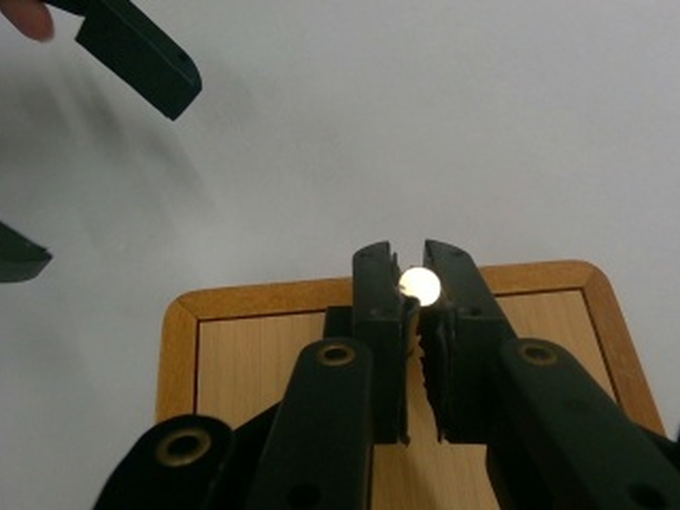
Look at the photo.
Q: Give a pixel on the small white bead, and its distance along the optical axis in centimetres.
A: (419, 283), 8.6 cm
